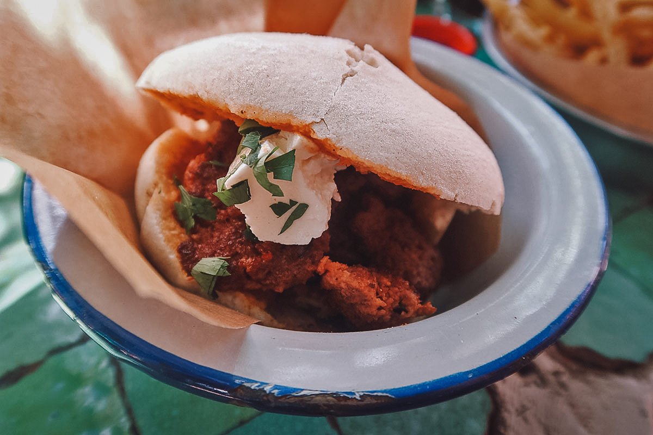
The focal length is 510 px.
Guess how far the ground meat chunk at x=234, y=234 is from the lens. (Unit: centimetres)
Around 18.8 centimetres.

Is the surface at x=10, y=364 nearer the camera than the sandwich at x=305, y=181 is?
No.

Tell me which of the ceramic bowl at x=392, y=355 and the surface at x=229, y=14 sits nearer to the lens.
The ceramic bowl at x=392, y=355.

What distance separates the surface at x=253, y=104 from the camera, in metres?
Around 0.160 metres.

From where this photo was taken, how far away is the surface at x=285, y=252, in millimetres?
Around 184 millimetres.

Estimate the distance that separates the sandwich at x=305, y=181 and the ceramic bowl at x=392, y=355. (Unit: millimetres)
Around 63 millimetres.

